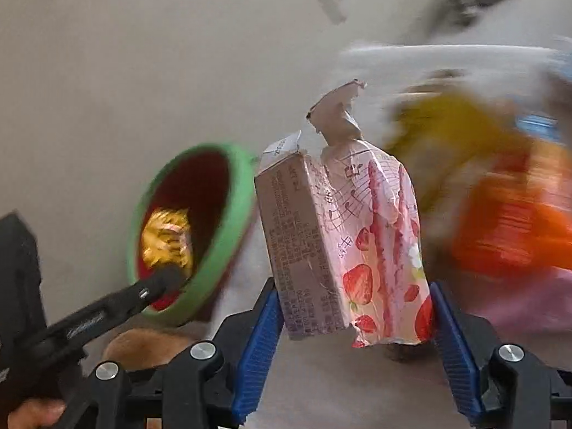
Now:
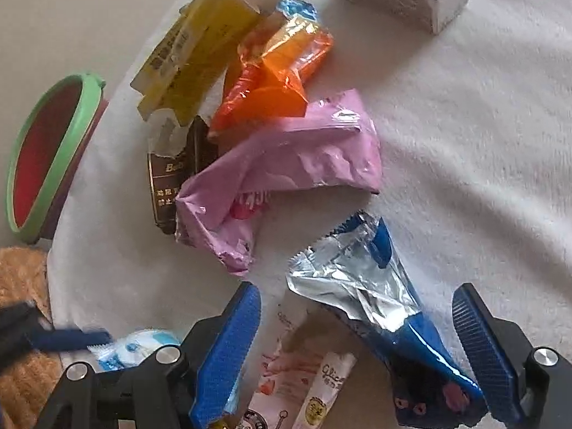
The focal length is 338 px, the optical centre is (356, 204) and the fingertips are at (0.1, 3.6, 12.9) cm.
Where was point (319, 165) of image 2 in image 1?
out of view
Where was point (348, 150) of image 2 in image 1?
out of view
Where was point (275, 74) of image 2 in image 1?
[562, 226]
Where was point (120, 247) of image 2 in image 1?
[316, 361]
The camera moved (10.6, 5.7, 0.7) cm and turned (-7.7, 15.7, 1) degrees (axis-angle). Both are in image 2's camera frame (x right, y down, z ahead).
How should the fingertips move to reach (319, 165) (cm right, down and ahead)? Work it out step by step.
Same point in image 1: out of view, so can't triangulate
Depth by eye ≈ 18.8 cm
Right of the camera = (x − centre x) × depth ÷ focal length = (319 − 356) × 18.8 ÷ 338 = -2.1 cm
Down from the camera = (y − centre y) × depth ÷ focal length = (165 − 204) × 18.8 ÷ 338 = -2.2 cm
From the fingertips = (right, down, depth) − fingertips = (-2.1, -2.2, 18.8) − (0.1, 3.6, 12.9) = (-2.2, -5.8, 5.9) cm
Between the fingers? no
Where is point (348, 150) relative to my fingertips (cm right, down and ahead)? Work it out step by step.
Same point in image 1: out of view, so can't triangulate
Depth by eye ≈ 18.9 cm
Right of the camera = (x − centre x) × depth ÷ focal length = (348 − 356) × 18.9 ÷ 338 = -0.4 cm
Down from the camera = (y − centre y) × depth ÷ focal length = (150 − 204) × 18.9 ÷ 338 = -3.0 cm
From the fingertips = (right, down, depth) − fingertips = (-0.4, -3.0, 18.9) − (0.1, 3.6, 12.9) = (-0.5, -6.6, 6.0) cm
Between the fingers? no
